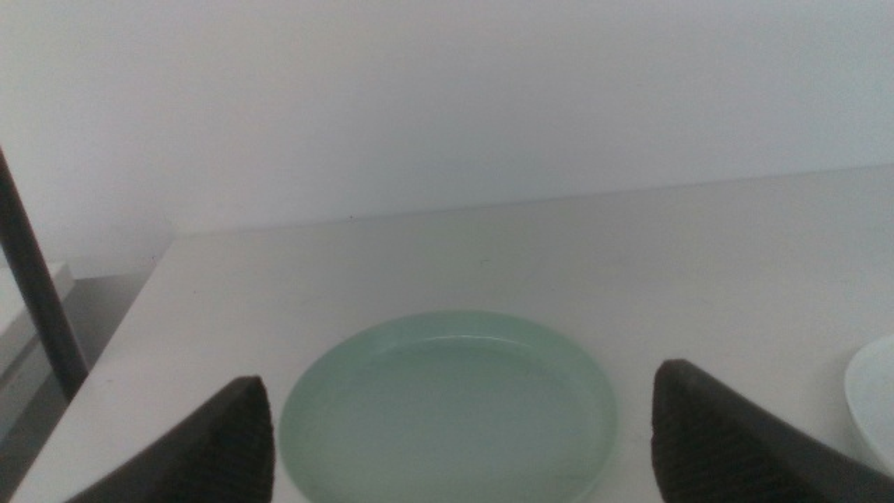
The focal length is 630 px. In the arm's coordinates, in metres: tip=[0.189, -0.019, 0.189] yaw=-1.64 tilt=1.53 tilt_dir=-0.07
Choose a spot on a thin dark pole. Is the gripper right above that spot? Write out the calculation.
Thin dark pole: pixel (35, 281)
Going straight down, the gripper lands: below the image
Offset right in the image ≈ -0.270 m
Offset up in the image ≈ 0.270 m
Image right, in the arm's axes = (cos(yaw), sin(yaw)) = (cos(-1.64), sin(-1.64)) = (-0.069, -0.998)
Image up, in the arm's axes = (-sin(yaw), cos(yaw)) = (0.998, -0.069)
Move = offset right × image right + offset up × image up = -0.270 × (-0.069, -0.998) + 0.270 × (0.998, -0.069) = (0.288, 0.251) m
Target = tip + move = (0.189, -0.019) + (0.288, 0.251) = (0.477, 0.232) m
Distance to move = √(0.288² + 0.251²) = 0.382 m
Lined up (within 0.02 m)? 0.382 ≥ 0.02, so no
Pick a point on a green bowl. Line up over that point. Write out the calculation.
Green bowl: pixel (447, 407)
Going straight down, the gripper lands: below the image
Offset right in the image ≈ -0.011 m
Offset up in the image ≈ 0.210 m
Image right, in the arm's axes = (cos(yaw), sin(yaw)) = (cos(-1.64), sin(-1.64)) = (-0.069, -0.998)
Image up, in the arm's axes = (-sin(yaw), cos(yaw)) = (0.998, -0.069)
Move = offset right × image right + offset up × image up = -0.011 × (-0.069, -0.998) + 0.210 × (0.998, -0.069) = (0.210, -0.004) m
Target = tip + move = (0.189, -0.019) + (0.210, -0.004) = (0.399, -0.023) m
Distance to move = √(0.210² + (-0.004)²) = 0.210 m
Lined up to begin with (within 0.02 m)? 0.210 ≥ 0.02, so no
